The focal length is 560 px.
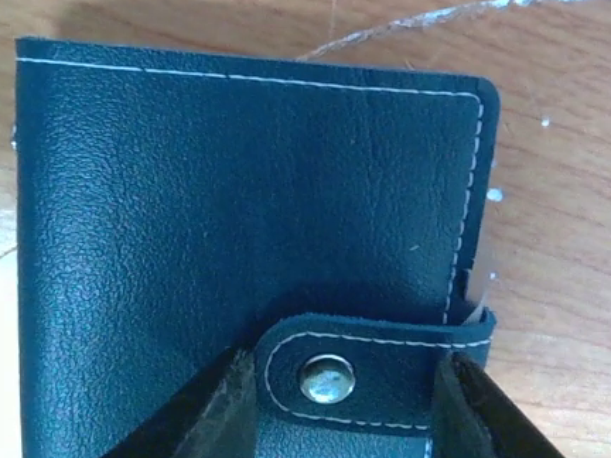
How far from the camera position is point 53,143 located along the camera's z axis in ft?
0.282

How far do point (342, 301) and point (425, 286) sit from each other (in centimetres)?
1.4

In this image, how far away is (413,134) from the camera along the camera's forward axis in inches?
3.39

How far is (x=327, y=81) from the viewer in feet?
0.275

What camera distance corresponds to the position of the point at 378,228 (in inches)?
3.55

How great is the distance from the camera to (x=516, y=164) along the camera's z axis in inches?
4.18

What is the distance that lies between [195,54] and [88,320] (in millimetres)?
47

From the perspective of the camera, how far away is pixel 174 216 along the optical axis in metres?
0.089

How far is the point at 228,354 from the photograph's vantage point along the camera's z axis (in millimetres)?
89

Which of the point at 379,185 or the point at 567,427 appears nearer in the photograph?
the point at 379,185

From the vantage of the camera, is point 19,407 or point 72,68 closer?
point 72,68

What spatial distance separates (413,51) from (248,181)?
4.0 centimetres

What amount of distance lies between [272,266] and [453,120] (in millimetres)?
37

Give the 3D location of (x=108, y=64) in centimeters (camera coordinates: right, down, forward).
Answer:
(-2.9, -2.4, 8.2)

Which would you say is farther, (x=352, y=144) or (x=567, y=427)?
(x=567, y=427)

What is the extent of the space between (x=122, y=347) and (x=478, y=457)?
0.194 ft

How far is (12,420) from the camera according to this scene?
114 millimetres

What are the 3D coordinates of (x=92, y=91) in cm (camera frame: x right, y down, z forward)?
(-3.2, -2.1, 8.3)

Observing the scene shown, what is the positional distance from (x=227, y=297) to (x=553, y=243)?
0.219 feet

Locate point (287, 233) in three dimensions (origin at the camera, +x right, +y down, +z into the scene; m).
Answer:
(-0.003, 0.001, 0.090)

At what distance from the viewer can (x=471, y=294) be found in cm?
9.4
